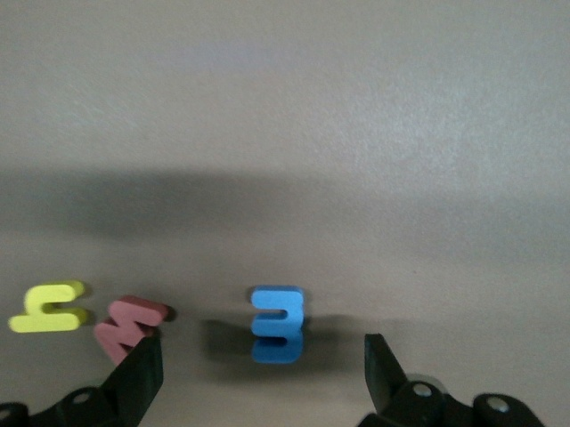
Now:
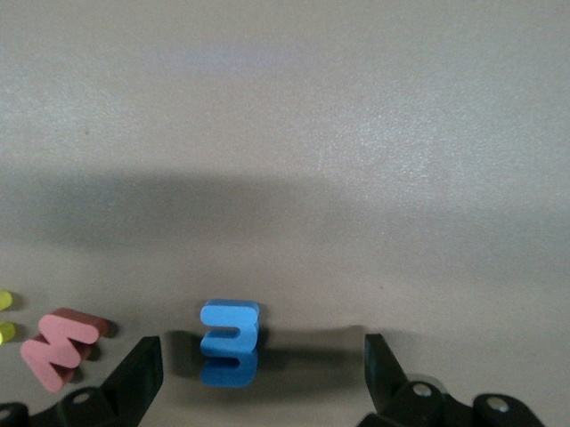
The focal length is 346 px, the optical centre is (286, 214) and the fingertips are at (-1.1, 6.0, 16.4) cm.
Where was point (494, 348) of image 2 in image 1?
[520, 326]
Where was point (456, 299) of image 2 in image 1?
[484, 281]
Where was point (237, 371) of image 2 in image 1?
[285, 349]
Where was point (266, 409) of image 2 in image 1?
[311, 383]
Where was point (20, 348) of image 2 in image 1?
[94, 330]
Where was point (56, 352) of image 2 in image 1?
[125, 334]
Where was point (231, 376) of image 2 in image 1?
[279, 354]
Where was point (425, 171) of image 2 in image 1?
[454, 164]
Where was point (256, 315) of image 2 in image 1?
[301, 299]
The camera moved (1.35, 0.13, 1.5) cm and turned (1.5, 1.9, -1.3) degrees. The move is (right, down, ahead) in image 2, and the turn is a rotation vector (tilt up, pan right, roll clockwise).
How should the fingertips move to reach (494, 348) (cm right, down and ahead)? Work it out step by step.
In image 1: (520, 326)
Lens distortion: small
With the camera's turn undone = (520, 326) rotated by (-1.5, -1.9, 1.3) degrees = (503, 339)
Disparity in x = 503 - 494 = 9 px, too small to triangulate
Depth: about 15.4 cm
Right of the camera = (x - centre x) * depth / focal length = (494 - 286) * 15.4 / 346 = 9.3 cm
Down from the camera = (y - centre y) * depth / focal length = (348 - 214) * 15.4 / 346 = 6.0 cm
Offset = (right, down, depth) - fingertips = (9.3, 6.0, 15.4) - (-1.1, 6.0, 16.4) = (10.4, 0.0, -1.0) cm
Is that point where the fingertips would close? no
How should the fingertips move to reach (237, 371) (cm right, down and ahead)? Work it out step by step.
In image 1: (285, 349)
Lens distortion: small
With the camera's turn undone = (285, 349) rotated by (-1.5, -1.9, 1.3) degrees = (270, 359)
Disparity in x = 270 - 237 = 33 px
Pixels from centre = 270 - 286 = -16 px
Depth = (focal length * move right - pixels from centre * move ahead) / disparity = (346 * 1.35 - (-16) * 1.5) / 33 = (467.1 - (-24)) / 33 = 491.1 / 33 = 14.9 cm
Right of the camera = (x - centre x) * depth / focal length = (237 - 286) * 14.9 / 346 = -2.1 cm
Down from the camera = (y - centre y) * depth / focal length = (371 - 214) * 14.9 / 346 = 6.8 cm
Offset = (right, down, depth) - fingertips = (-2.1, 6.8, 14.9) - (-1.1, 6.0, 16.4) = (-1.0, 0.8, -1.5) cm
Is that point where the fingertips would close? yes
